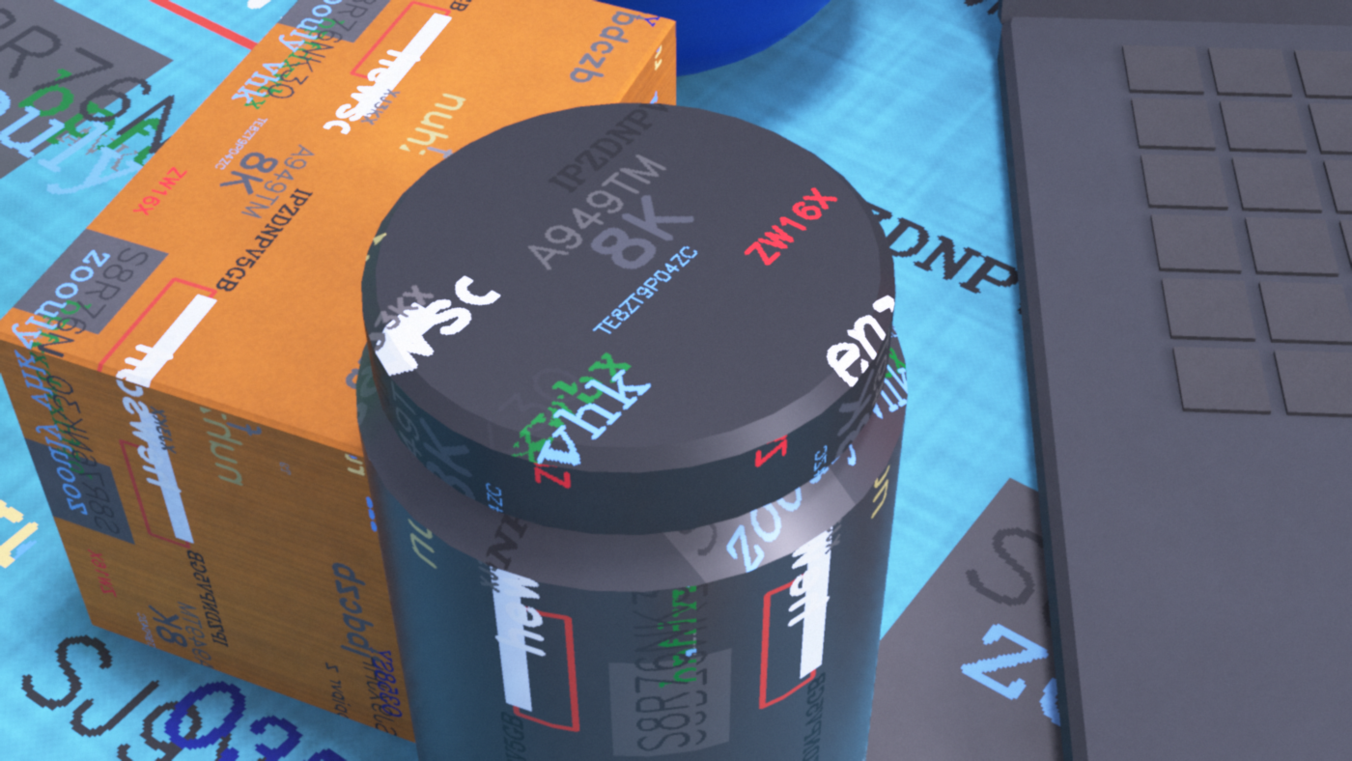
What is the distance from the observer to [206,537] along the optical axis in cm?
31.0

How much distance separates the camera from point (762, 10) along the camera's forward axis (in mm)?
414

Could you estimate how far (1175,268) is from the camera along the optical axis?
39.0 cm

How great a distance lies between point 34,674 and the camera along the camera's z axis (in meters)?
0.340

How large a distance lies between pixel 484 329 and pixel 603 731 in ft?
0.184

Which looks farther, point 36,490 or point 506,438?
point 36,490

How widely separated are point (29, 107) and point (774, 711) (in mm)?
270

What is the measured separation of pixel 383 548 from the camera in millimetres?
260

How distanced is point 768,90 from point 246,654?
18.9cm

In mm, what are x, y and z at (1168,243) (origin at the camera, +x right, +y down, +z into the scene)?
(99, -27, 395)

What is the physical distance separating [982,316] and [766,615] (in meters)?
0.171

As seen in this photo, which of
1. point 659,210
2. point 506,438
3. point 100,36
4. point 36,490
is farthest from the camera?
point 100,36

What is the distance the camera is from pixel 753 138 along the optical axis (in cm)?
25.8

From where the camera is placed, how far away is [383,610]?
30.4 cm

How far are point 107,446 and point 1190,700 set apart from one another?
0.177 m

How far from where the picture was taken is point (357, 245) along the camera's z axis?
0.306 meters

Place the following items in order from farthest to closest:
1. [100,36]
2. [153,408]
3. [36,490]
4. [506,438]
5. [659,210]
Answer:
1. [100,36]
2. [36,490]
3. [153,408]
4. [659,210]
5. [506,438]

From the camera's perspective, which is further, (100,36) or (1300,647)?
(100,36)

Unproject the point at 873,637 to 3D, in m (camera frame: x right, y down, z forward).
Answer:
(0.028, 0.036, 0.276)

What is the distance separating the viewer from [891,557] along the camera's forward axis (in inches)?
14.05

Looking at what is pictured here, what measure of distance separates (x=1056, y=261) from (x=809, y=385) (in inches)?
7.05

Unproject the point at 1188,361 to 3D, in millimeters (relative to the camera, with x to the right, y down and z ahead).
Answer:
(97, -4, 372)

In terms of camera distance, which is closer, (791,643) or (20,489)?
(791,643)
